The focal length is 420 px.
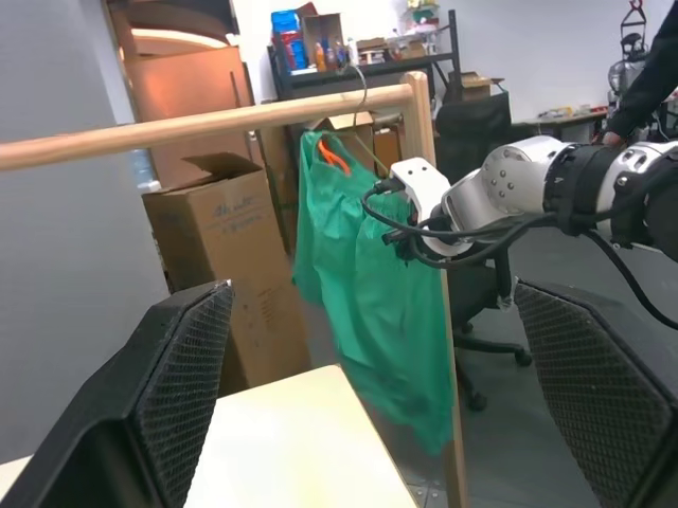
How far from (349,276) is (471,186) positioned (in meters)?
0.282

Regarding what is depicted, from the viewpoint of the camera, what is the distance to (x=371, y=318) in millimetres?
597

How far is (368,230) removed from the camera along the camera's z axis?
0.550 metres

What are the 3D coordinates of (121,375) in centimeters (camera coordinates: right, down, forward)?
(-3.4, 1.8, 6.4)

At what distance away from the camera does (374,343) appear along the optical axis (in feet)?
1.980

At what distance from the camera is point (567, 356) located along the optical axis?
81 mm

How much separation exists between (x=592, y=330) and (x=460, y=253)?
12.28 inches

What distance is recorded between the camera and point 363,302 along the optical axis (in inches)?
23.34

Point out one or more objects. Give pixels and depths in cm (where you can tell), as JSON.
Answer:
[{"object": "thin hook", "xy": [362, 89]}, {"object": "wooden rail", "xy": [213, 121]}, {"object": "shorts", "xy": [371, 307], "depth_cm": 59.4}]

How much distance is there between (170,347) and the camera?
7.0 cm

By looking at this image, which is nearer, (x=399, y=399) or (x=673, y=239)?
(x=673, y=239)

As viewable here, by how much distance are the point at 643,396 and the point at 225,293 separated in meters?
0.082

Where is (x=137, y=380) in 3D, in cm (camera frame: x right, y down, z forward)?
(-3.1, 1.9, 6.3)

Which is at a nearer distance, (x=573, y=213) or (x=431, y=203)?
(x=573, y=213)

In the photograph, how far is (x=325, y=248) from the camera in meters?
0.592

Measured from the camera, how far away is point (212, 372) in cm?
8.7

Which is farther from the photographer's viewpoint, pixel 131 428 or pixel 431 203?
pixel 431 203

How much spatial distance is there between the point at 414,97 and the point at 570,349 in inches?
22.26
